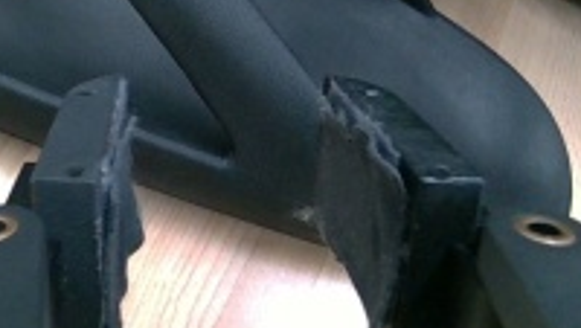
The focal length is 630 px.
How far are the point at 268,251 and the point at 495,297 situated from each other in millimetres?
125

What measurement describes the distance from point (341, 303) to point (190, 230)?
5.3 centimetres

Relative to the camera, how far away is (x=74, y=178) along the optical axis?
73mm

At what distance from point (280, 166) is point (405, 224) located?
3.48 inches

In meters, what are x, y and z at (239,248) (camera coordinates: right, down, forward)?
(-0.016, 0.025, 0.191)

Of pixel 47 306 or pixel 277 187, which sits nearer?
pixel 47 306

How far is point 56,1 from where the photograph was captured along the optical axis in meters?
0.167

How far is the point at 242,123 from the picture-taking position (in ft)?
0.521

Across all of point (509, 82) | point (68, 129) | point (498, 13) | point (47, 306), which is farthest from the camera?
point (498, 13)

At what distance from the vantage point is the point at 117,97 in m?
0.095

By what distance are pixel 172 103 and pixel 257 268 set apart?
56 mm

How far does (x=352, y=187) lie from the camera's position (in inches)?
3.90

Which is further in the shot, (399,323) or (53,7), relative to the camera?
(53,7)

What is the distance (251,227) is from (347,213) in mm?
97

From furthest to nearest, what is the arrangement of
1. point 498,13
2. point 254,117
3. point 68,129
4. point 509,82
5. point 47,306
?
point 498,13 → point 509,82 → point 254,117 → point 68,129 → point 47,306

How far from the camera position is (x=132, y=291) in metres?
0.170

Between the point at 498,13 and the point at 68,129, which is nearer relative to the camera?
the point at 68,129

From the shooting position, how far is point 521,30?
0.298 metres

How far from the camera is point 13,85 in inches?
6.07

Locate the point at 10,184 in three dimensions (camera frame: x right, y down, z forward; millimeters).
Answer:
(-75, 6, 160)

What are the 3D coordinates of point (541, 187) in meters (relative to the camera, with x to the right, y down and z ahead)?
(0.084, 0.007, 0.239)

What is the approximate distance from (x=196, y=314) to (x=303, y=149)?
2.21 inches

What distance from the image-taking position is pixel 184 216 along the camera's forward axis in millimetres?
185
